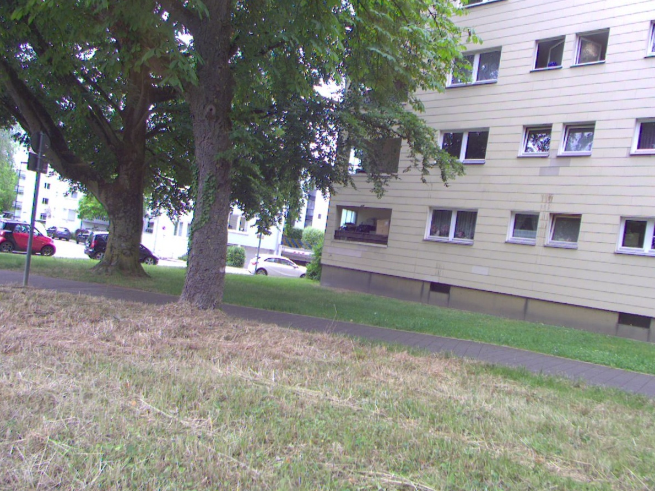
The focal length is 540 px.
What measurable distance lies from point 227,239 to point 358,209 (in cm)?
1601

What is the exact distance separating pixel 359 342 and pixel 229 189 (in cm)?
290

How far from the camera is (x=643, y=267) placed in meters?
14.6

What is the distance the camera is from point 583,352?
10.3 m

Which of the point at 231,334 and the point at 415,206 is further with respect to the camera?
the point at 415,206

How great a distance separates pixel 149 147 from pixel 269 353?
15324mm

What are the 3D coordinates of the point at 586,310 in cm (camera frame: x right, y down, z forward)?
(745, 179, 1553)

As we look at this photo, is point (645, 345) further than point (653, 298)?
No

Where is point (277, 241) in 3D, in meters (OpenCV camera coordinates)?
(-4.42, -0.28, 48.53)

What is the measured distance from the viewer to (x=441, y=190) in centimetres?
1918

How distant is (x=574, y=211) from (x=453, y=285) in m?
4.46

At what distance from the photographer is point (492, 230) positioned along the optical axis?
1770 centimetres

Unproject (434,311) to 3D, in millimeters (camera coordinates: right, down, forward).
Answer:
(3218, 1930, 16231)

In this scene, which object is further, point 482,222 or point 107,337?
point 482,222

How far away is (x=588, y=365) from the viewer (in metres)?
9.11

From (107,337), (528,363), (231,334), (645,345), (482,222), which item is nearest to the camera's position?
(107,337)

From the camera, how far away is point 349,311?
43.8ft

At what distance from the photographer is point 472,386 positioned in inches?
230

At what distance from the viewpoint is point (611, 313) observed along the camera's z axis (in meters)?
15.1

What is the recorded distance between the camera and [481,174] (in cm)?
1820

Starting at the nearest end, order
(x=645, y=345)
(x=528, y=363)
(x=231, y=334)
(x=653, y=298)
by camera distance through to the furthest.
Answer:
(x=231, y=334), (x=528, y=363), (x=645, y=345), (x=653, y=298)

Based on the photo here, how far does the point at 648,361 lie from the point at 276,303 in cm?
796

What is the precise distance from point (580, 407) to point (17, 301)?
25.6 ft
